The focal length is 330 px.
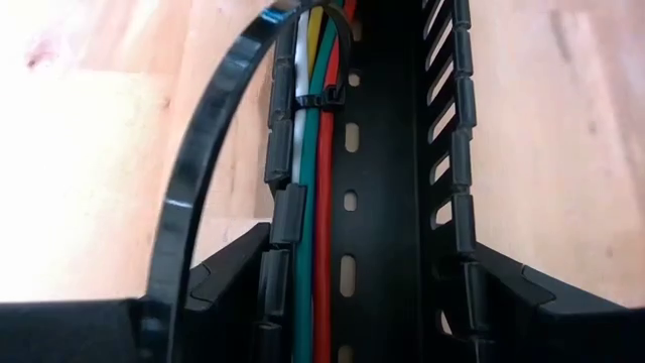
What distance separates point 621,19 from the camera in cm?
15.2

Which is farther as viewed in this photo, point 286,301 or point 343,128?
point 343,128

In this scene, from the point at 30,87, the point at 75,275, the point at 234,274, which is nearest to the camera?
the point at 234,274

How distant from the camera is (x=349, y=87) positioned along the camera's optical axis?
0.124 meters

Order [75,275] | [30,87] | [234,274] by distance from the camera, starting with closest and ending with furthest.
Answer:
[234,274] < [75,275] < [30,87]

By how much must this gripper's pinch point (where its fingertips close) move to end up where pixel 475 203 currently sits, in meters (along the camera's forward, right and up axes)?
(0.010, 0.045, 0.013)

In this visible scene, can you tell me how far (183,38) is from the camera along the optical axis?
13.8 cm

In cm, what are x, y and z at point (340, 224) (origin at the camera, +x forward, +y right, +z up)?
(11.0, 0.5, -1.3)

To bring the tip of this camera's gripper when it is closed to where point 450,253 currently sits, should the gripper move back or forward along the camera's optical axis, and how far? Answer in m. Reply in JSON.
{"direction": "back", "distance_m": 0.023}

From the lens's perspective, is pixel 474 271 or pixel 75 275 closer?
pixel 474 271

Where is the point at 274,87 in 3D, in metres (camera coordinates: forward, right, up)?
(0.099, -0.015, 0.030)

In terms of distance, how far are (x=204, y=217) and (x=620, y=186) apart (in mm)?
156

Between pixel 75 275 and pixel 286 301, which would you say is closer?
pixel 286 301

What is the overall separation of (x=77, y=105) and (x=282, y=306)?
115 millimetres

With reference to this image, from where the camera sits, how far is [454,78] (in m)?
0.098

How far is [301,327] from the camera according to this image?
85 mm

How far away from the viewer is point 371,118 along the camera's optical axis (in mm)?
121

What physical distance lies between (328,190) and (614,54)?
0.149 m

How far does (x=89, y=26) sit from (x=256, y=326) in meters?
0.145

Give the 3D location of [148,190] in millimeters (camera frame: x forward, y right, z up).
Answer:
(116, -63, -2)

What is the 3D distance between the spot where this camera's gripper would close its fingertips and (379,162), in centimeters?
2.9

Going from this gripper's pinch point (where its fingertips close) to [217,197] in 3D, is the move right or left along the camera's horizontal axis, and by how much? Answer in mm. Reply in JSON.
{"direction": "left", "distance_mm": 49}

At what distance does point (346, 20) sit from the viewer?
4.17 inches

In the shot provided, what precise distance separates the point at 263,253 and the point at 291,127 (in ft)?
0.122

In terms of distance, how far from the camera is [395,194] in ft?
0.370

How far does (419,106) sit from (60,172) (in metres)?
0.133

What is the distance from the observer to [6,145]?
0.389 ft
